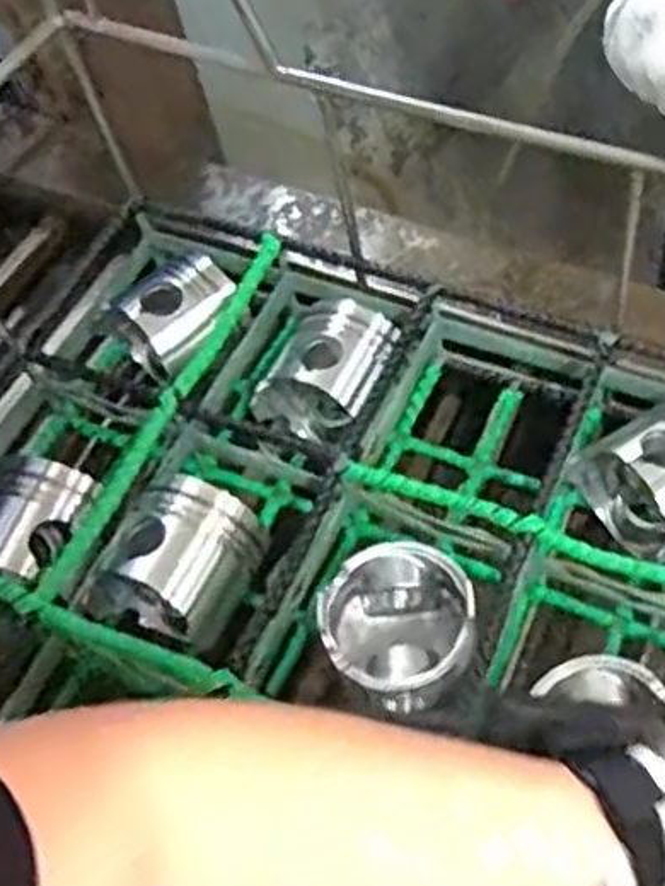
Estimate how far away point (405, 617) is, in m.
0.571
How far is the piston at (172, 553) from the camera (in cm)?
64.7
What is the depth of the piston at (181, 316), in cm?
75.5
